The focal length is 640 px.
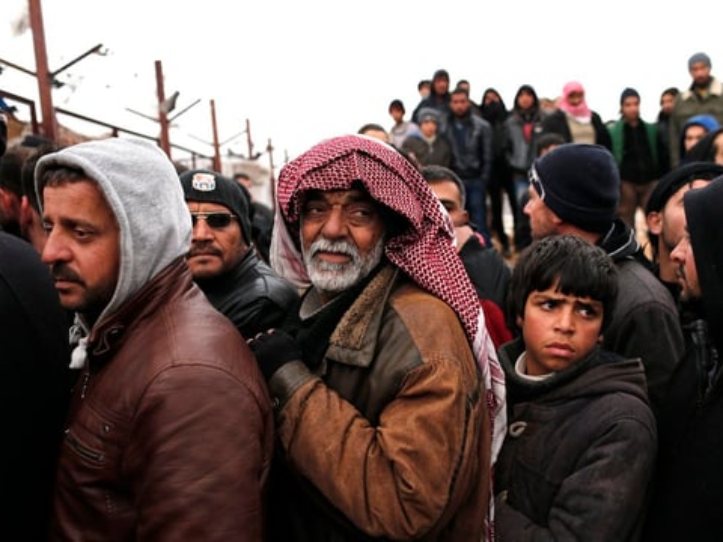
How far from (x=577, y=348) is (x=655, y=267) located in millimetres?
1654

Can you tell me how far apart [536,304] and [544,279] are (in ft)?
0.33

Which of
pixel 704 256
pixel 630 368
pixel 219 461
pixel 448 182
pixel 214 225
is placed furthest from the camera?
pixel 448 182

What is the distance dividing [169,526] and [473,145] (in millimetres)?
7760

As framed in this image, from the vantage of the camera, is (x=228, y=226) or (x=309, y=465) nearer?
(x=309, y=465)

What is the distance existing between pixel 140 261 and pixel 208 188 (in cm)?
164

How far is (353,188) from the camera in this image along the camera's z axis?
6.35 feet

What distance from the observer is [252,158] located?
22165mm

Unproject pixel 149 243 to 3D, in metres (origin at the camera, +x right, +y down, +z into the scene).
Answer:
(-0.53, -0.07, 1.60)

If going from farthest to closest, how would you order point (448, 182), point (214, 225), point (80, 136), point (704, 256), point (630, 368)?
point (80, 136) > point (448, 182) > point (214, 225) > point (630, 368) > point (704, 256)

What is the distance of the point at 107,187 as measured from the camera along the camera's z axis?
5.10 feet

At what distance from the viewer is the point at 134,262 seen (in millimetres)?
1578

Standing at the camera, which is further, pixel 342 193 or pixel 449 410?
pixel 342 193

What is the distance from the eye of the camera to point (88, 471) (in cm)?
146

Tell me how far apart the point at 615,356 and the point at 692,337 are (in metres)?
0.30

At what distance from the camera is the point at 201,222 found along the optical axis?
3.11 meters

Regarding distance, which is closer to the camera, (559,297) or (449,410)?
(449,410)

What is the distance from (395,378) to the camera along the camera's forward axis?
64.6 inches

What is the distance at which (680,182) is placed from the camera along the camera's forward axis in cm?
320

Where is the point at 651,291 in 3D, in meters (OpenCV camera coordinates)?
(1.15, 0.08, 2.52)

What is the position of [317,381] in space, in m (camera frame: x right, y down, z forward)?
(-0.12, 0.29, 1.66)

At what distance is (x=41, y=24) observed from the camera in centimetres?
627

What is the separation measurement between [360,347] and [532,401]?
746mm
